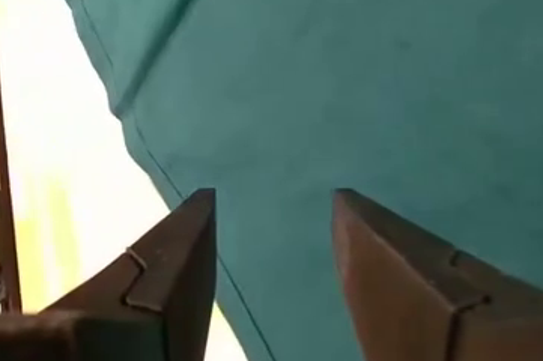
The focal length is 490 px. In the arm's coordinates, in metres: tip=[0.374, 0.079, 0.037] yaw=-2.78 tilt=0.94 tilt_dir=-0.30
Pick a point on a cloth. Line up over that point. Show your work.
Cloth: pixel (411, 30)
Where the gripper would land: (395, 214)
Gap right in the image: about 0.009 m
Gap up in the image: about 0.053 m
Image right, in the arm's axes = (cos(yaw), sin(yaw)) = (cos(-2.78), sin(-2.78)) = (-0.935, -0.354)
Image up, in the arm's axes = (-sin(yaw), cos(yaw)) = (0.354, -0.935)
Move = gap right * image right + gap up * image up = 0.009 * (-0.935, -0.354) + 0.053 * (0.354, -0.935) = (0.010, -0.053) m
Target = tip + move = (0.374, 0.079) + (0.010, -0.053) = (0.384, 0.026) m
Distance to move = sqrt(0.010^2 + (-0.053)^2) = 0.054 m
Lined up before moving (within 0.02 m)? 0.054 >= 0.02, so no
